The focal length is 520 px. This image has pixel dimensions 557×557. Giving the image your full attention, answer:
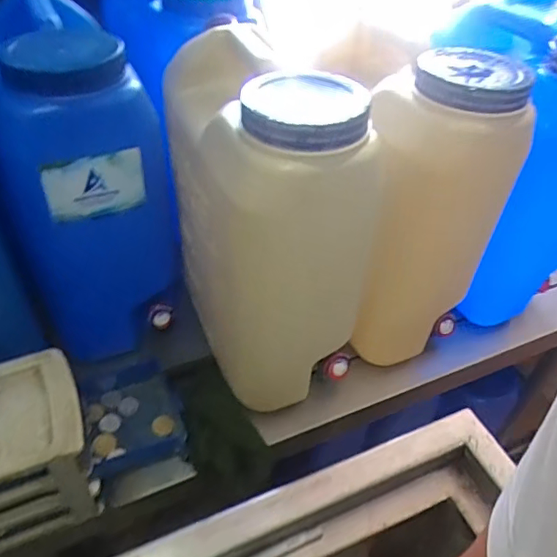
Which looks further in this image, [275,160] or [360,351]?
[360,351]

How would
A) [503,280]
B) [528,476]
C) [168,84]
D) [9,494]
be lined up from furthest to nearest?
[503,280] → [168,84] → [9,494] → [528,476]

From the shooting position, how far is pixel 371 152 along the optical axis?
499 millimetres

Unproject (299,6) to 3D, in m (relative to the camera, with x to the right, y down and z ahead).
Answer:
(0.025, -0.330, 0.635)

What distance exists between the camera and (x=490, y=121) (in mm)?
517

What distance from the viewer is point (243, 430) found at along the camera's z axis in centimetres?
67.4

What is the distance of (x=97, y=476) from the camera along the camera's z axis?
22.75 inches

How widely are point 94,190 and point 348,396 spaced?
45.7 centimetres

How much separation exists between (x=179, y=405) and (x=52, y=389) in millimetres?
152

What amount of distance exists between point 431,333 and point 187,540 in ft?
1.675

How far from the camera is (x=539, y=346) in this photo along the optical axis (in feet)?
2.819

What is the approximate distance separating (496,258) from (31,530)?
0.669 metres

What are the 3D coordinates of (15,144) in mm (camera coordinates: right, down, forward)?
(-261, -134, 519)

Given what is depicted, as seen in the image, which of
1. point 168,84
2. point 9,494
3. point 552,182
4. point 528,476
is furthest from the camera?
point 552,182

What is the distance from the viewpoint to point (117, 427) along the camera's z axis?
624 mm

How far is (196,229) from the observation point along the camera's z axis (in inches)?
22.87

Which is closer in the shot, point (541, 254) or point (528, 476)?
point (528, 476)

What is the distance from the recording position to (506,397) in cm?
104.2

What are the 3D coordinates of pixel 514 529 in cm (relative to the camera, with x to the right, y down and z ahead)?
(11.8, 12.6, 26.1)

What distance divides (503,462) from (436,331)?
386mm

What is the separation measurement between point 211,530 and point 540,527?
215 millimetres

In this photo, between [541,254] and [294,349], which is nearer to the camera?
[294,349]

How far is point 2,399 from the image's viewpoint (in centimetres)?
54.4
